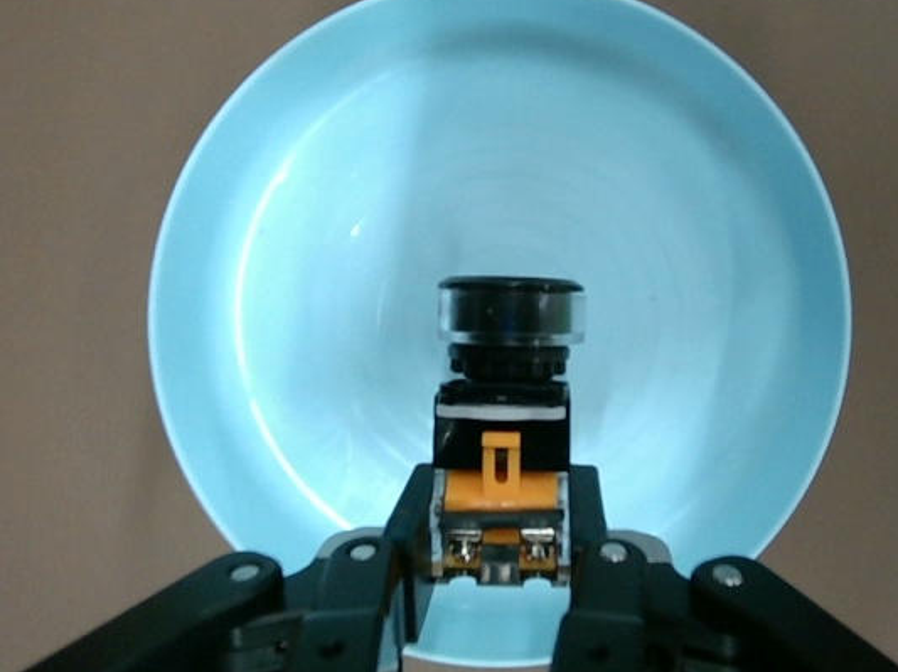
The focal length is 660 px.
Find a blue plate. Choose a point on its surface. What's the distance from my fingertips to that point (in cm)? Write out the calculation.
Where the fingertips would meet: pixel (503, 525), depth: about 16.4 cm
Blue plate: pixel (484, 123), depth: about 18.0 cm
Forward = object depth - fingertip depth = 18.0 - 16.4 = 1.6 cm
Right of the fingertips: about -0.6 cm
Down from the fingertips: about -10.5 cm
Straight-line distance = sqrt(forward^2 + right^2 + down^2) = sqrt(1.6^2 + (-0.6)^2 + (-10.5)^2) = 10.6 cm
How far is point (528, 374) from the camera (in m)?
0.14
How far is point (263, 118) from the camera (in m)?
0.17
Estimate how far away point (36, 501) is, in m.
0.19
